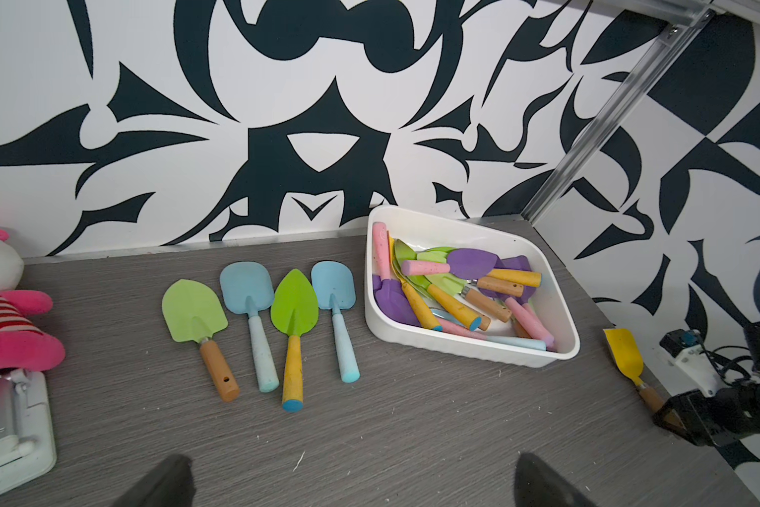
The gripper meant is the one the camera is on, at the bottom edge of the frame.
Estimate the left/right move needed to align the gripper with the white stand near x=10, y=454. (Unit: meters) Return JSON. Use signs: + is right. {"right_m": -0.323}
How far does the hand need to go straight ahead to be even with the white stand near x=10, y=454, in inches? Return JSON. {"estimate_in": 6.1}
